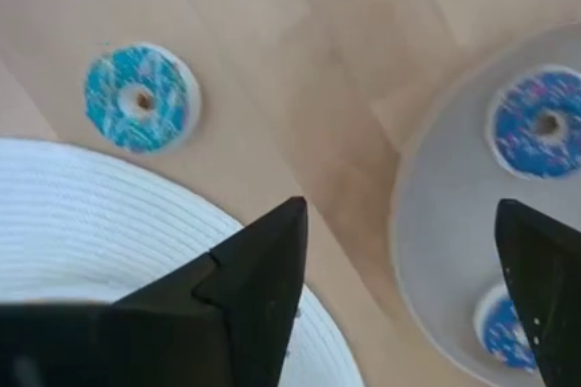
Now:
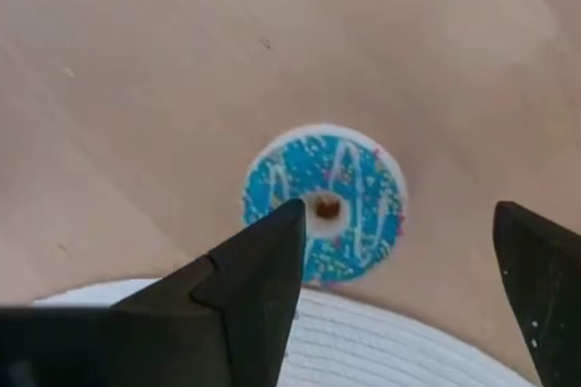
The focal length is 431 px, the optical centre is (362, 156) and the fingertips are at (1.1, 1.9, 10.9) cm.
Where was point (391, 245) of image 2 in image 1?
[176, 126]
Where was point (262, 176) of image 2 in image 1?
[98, 68]
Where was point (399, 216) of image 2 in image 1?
[185, 108]
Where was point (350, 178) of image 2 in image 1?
[153, 76]
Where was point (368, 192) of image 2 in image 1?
[164, 87]
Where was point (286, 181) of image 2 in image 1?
[113, 73]
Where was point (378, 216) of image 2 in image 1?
[168, 104]
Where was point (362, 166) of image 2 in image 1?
[162, 71]
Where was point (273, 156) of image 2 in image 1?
[108, 56]
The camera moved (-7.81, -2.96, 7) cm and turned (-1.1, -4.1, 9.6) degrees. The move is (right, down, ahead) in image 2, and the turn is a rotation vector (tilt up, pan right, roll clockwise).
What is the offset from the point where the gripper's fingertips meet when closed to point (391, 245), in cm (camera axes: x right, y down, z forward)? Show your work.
Same point in image 1: (176, 126)
Lens distortion: small
With the camera's turn undone = (176, 126) rotated by (1.1, 4.1, -9.6) degrees = (208, 147)
Disparity in x = 208 - 391 = -183 px
Pixels from centre = 208 - 362 = -154 px
Depth = (focal length * move right - pixels from centre * move ahead) / disparity = (431 * (-7.81) - (-154) * 7) / (-183) = (-3366.11 - (-1078)) / (-183) = -2288.11 / (-183) = 12.5 cm
Right of the camera = (x - centre x) * depth / focal length = (391 - 362) * 12.5 / 431 = 0.8 cm
Down from the camera = (y - centre y) * depth / focal length = (245 - 156) * 12.5 / 431 = 2.6 cm
Offset = (right, down, depth) - fingertips = (0.8, 2.6, 12.5) - (1.1, 1.9, 10.9) = (-0.3, 0.7, 1.6) cm
Between the fingers? maybe
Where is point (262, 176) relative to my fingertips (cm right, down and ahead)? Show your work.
Same point in image 1: (98, 68)
Lens distortion: small
With the camera's turn undone = (98, 68) rotated by (1.1, 4.1, -9.6) degrees = (127, 104)
Disparity in x = 127 - 262 = -135 px
Pixels from centre = 127 - 362 = -235 px
Depth = (focal length * move right - pixels from centre * move ahead) / disparity = (431 * (-7.81) - (-235) * 7) / (-135) = (-3366.11 - (-1645)) / (-135) = -1721.11 / (-135) = 12.7 cm
Right of the camera = (x - centre x) * depth / focal length = (262 - 362) * 12.7 / 431 = -2.9 cm
Down from the camera = (y - centre y) * depth / focal length = (176 - 156) * 12.7 / 431 = 0.6 cm
Offset = (right, down, depth) - fingertips = (-2.9, 0.6, 12.7) - (1.1, 1.9, 10.9) = (-4.0, -1.3, 1.8) cm
Between the fingers? no
